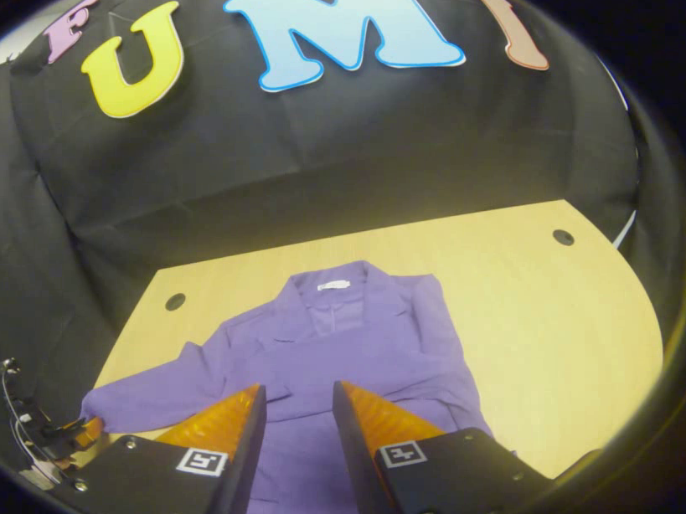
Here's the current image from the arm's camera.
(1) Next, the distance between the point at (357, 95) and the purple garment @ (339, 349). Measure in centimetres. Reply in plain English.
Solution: Taking depth into account, the point at (357, 95) and the purple garment @ (339, 349) are 46.0cm apart.
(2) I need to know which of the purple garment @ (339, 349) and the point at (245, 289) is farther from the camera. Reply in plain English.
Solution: Comparing the point at (245, 289) and the purple garment @ (339, 349), the more distant object is the point at (245, 289).
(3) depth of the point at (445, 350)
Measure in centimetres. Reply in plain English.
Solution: The point at (445, 350) lies at roughly 31.3cm from the camera.
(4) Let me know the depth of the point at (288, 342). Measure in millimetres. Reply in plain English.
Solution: The range from the camera to the point at (288, 342) is 373mm.
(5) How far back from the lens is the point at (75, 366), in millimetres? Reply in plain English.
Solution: From the lens, the point at (75, 366) is about 598mm away.
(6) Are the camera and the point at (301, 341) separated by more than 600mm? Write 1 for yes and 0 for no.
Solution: 0
